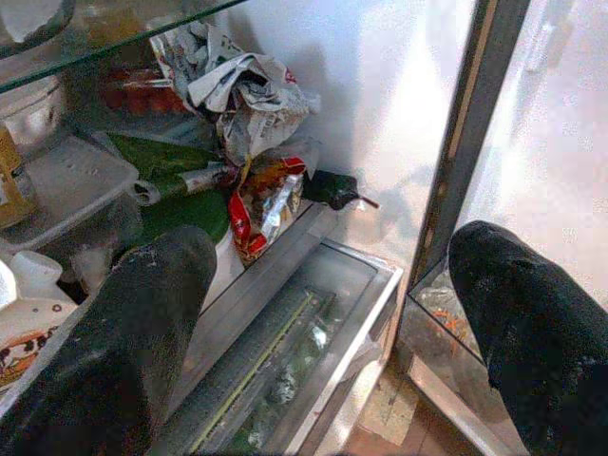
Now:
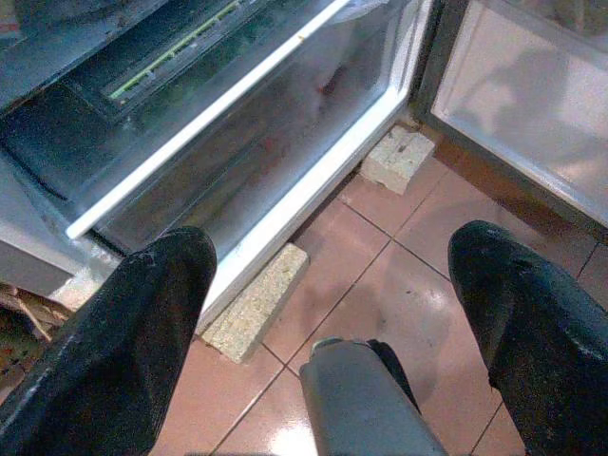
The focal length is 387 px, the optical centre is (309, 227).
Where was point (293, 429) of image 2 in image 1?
out of view
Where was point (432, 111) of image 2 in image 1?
[409, 374]
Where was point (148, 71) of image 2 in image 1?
out of view
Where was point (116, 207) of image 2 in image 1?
out of view
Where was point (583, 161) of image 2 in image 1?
hidden
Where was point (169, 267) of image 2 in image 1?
on the gripper
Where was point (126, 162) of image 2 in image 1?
out of view
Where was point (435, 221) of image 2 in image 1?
out of view
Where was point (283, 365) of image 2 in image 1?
out of view
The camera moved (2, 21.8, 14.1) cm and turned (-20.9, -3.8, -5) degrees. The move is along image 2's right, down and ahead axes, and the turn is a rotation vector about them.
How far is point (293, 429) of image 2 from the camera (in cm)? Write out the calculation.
Match in image 1: out of view, so can't triangulate
Depth by eye ≈ 57.7 cm
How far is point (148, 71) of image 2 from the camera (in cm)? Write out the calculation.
Match in image 1: out of view, so can't triangulate
Depth by eye ≈ 31.9 cm
